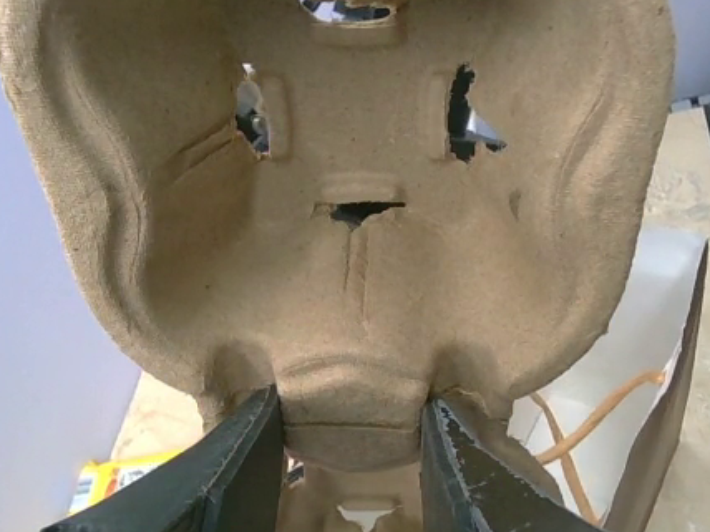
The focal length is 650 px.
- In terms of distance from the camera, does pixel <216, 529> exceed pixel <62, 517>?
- No
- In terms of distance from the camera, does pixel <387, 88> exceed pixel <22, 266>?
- No
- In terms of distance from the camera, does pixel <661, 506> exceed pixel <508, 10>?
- Yes
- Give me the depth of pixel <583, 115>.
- 10.4 centimetres
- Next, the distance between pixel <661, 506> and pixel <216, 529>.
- 49.3 centimetres
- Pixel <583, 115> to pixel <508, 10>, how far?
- 2.4 centimetres
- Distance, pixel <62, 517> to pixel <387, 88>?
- 73.2 centimetres
